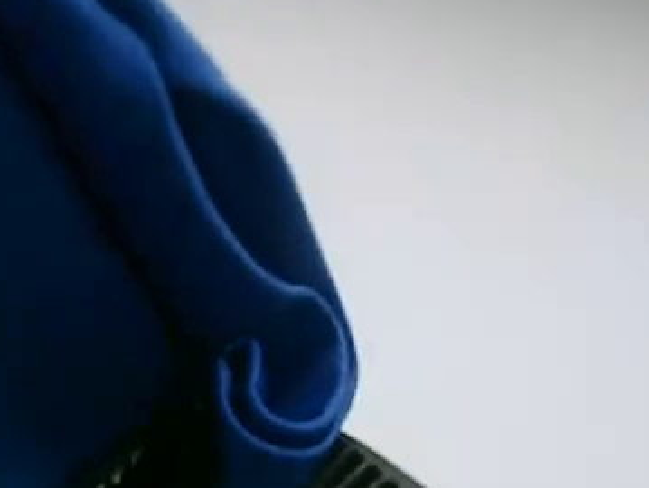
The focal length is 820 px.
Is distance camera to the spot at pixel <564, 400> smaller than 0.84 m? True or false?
true

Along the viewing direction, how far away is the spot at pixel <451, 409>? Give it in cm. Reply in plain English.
Relative to the camera, the spot at pixel <451, 409> sits at a depth of 36.8 cm.

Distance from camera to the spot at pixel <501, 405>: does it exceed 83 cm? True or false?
false

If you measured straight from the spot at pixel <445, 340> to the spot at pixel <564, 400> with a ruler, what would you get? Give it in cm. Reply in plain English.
The vector from the spot at pixel <445, 340> to the spot at pixel <564, 400> has a length of 5.9 cm.

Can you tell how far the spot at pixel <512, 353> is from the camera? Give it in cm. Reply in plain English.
The spot at pixel <512, 353> is at a depth of 37.7 cm.

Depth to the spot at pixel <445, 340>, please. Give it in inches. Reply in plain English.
The spot at pixel <445, 340> is at a depth of 14.9 in.

